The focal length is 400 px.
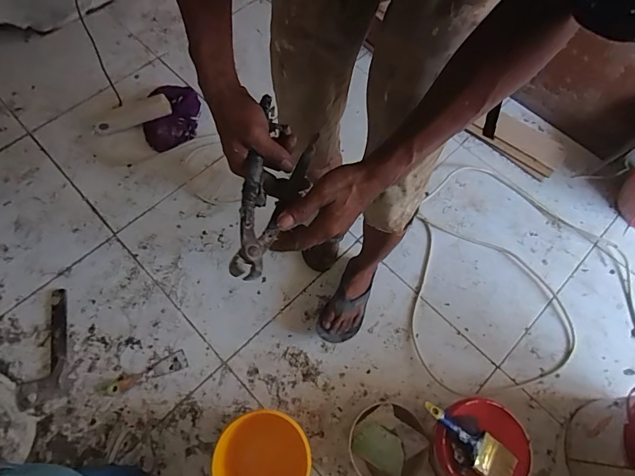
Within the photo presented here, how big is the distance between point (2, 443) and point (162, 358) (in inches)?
14.99

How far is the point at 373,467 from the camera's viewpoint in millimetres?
901

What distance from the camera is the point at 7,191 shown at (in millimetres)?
1173

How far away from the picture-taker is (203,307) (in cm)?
107.2

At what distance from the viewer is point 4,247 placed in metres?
1.102

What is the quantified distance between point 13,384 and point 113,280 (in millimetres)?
325

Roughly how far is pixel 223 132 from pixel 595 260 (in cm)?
115.6

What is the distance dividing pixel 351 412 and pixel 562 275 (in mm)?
705

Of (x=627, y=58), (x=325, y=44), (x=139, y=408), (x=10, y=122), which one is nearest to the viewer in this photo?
(x=325, y=44)

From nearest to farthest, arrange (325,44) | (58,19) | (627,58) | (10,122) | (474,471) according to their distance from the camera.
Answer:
(325,44) → (474,471) → (627,58) → (10,122) → (58,19)

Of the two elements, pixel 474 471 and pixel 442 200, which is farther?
pixel 442 200

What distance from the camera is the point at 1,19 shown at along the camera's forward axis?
1320mm

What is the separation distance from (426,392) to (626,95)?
39.53 inches

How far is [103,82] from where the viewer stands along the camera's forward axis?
1.323m

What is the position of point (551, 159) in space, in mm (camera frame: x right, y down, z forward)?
(737, -247, 1264)

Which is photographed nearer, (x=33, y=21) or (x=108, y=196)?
(x=108, y=196)

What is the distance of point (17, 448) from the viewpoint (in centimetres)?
91.4

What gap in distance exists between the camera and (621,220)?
3.802 feet

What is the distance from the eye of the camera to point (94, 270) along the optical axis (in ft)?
3.622

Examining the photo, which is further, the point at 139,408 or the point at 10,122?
the point at 10,122

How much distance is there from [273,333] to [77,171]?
77.5 cm

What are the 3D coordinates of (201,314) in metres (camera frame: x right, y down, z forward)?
(-0.308, 0.204, 1.063)

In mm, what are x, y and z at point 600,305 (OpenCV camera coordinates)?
(766, 182, 1085)
